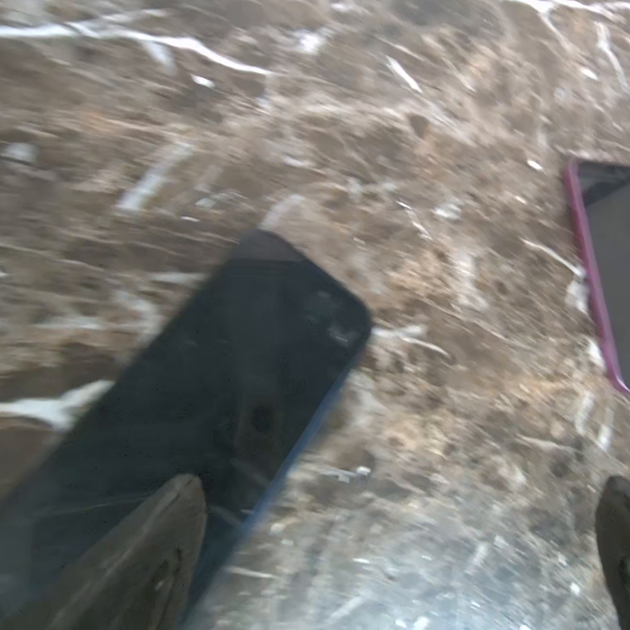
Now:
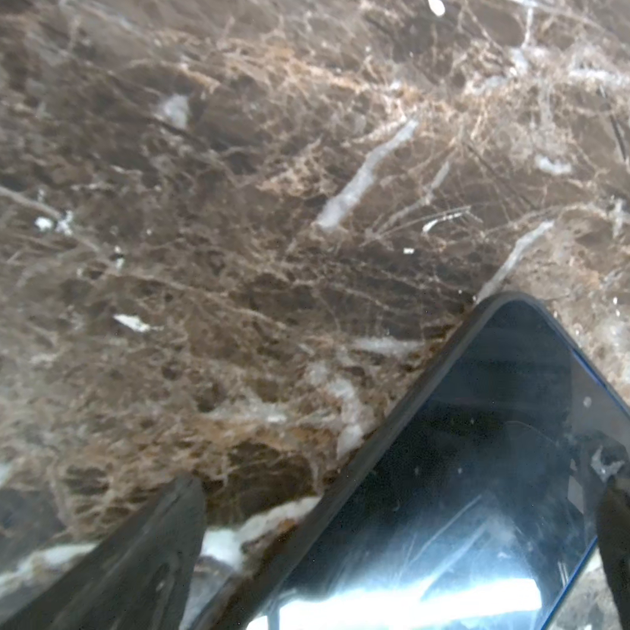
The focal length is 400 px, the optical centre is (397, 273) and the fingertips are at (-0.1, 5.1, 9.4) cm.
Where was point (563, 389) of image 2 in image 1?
[303, 288]
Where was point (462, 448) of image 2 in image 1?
[227, 328]
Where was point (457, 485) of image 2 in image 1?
[225, 352]
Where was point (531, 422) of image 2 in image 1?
[279, 310]
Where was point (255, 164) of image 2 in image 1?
[73, 176]
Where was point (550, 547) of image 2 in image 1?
[302, 390]
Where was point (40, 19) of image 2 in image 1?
out of view
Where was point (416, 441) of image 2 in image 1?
[190, 324]
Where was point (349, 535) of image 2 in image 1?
[140, 388]
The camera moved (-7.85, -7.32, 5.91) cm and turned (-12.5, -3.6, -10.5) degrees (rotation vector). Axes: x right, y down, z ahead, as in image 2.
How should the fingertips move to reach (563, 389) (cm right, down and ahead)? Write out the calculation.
In image 1: (303, 288)
Lens distortion: small
Without the rotation = (303, 288) rotated by (12.5, 3.6, 10.5) degrees = (334, 185)
Shift in x = 334 − 563 = -229 px
Pixels from centre = 334 − 397 = -63 px
Depth = (focal length × move right − pixels from centre × move ahead) ÷ shift = (400 × (-7.85) − (-63) × 5.91) ÷ (-229) = (-3140 − (-372.33)) ÷ (-229) = -2767.67 ÷ (-229) = 12.1 cm
Right of the camera ≈ 5.0 cm
Down from the camera ≈ 3.3 cm
Offset = (right, down, depth) − fingertips = (5.0, 3.3, 12.1) − (-0.1, 5.1, 9.4) = (5.1, -1.8, 2.7) cm
Is that point where the fingertips would close? no
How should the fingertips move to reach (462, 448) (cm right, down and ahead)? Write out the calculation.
In image 1: (227, 328)
Lens distortion: small
Without the rotation = (227, 328) rotated by (12.5, 3.6, 10.5) degrees = (257, 212)
Shift in y = 212 − 448 = -236 px
Pixels from centre = 212 − 273 = -61 px
Depth = (focal length × move down − pixels from centre × move ahead) ÷ shift = (400 × (-7.32) − (-61) × 5.91) ÷ (-236) = (-2928 − (-360.51)) ÷ (-236) = -2567.49 ÷ (-236) = 10.9 cm
Right of the camera ≈ 1.8 cm
Down from the camera ≈ 4.5 cm
Offset = (right, down, depth) − fingertips = (1.8, 4.5, 10.9) − (-0.1, 5.1, 9.4) = (1.9, -0.6, 1.5) cm
Is that point where the fingertips would close? no
